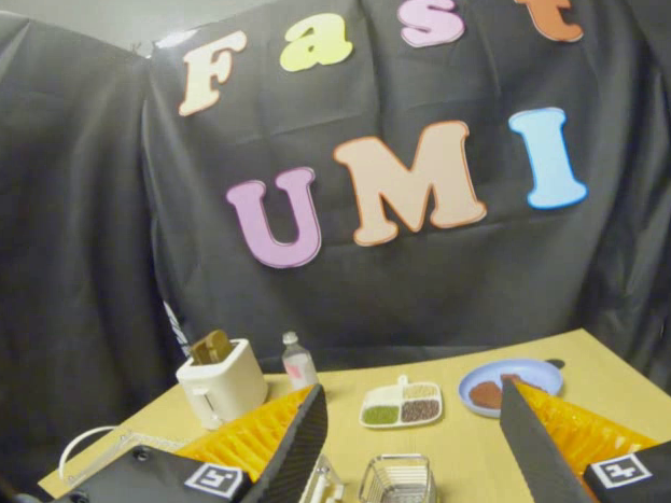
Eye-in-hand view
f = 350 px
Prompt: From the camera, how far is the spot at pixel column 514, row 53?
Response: Approximately 79.5 centimetres.

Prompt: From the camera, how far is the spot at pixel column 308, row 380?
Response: Approximately 70.6 centimetres.

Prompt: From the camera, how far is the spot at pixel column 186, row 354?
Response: Approximately 122.8 centimetres.

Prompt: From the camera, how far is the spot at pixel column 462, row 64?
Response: Approximately 84.6 centimetres.

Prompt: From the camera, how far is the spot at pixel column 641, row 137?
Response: Approximately 68.6 centimetres.

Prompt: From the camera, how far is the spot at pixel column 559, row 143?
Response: Approximately 78.7 centimetres.

